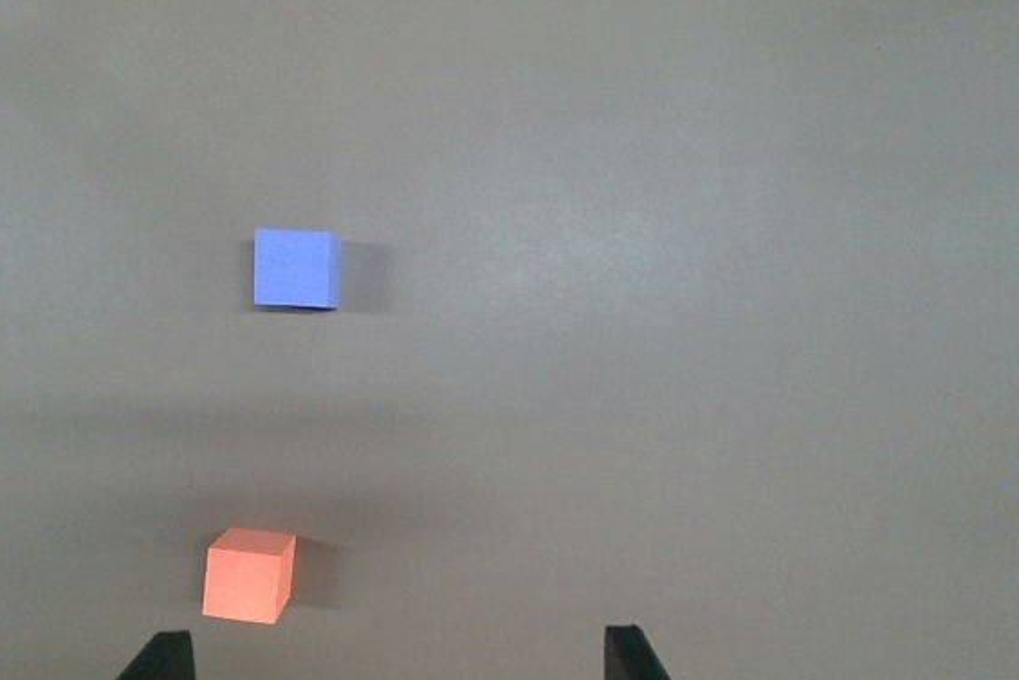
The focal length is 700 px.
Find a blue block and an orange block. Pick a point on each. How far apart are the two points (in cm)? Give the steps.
Blue block: pixel (294, 262), depth ≈ 55.0 cm
Orange block: pixel (247, 563), depth ≈ 58.1 cm
Difference in the image plane ≈ 25.0 cm
Depth difference = 58.1 - 55.0 = 3.1 cm
Total distance = sqrt(difference in the image plane^2 + depth difference^2) = sqrt(25.0^2 + 3.1^2) = 25.2 cm
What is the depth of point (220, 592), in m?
0.584
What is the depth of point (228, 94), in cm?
59.6
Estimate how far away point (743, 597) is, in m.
0.636
